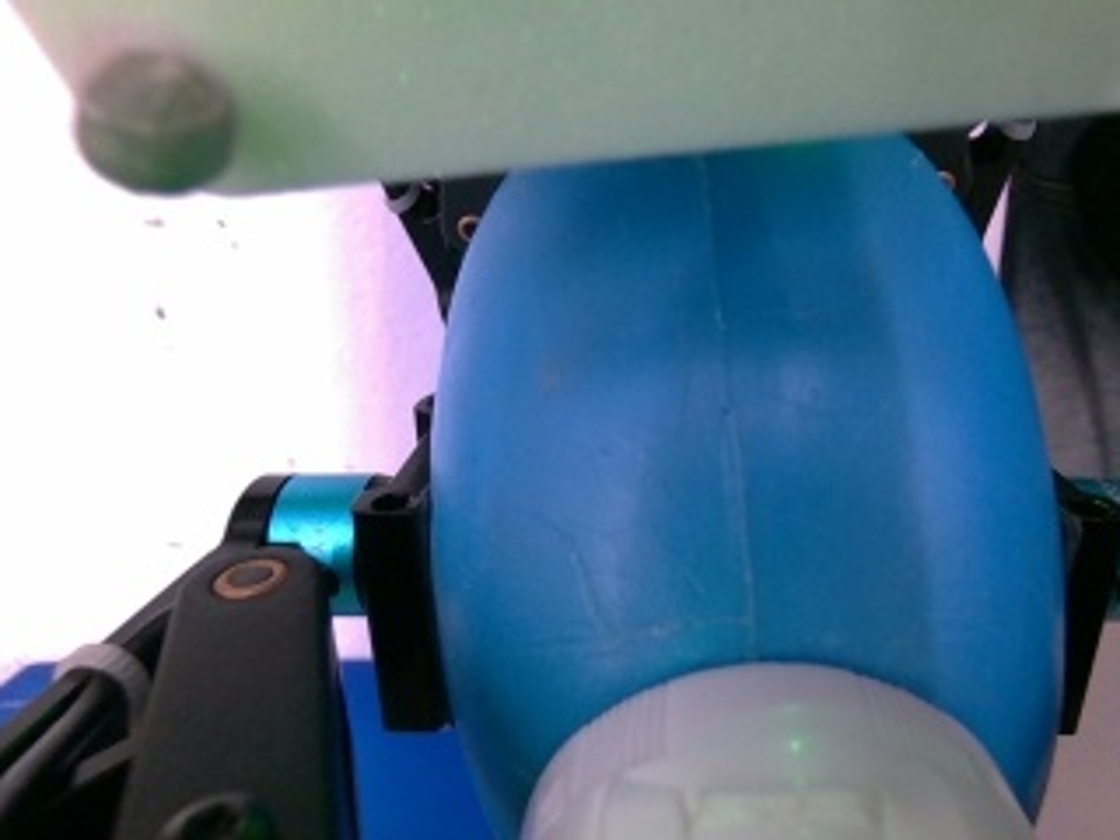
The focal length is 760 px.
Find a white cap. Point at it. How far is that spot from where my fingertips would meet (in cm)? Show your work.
Where the fingertips would meet: at (702, 470), depth ≈ 11.4 cm
White cap: at (757, 750), depth ≈ 5.3 cm
Ahead = object depth - fingertip depth = 5.3 - 11.4 = -6.1 cm
Right of the fingertips ≈ -0.1 cm
Down from the fingertips ≈ 1.5 cm
Straight-line distance = √(ahead² + right² + down²) = √((-6.1)² + (-0.1)² + 1.5²) = 6.3 cm
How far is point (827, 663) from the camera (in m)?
0.06
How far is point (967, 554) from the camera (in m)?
0.07
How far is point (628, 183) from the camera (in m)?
0.07
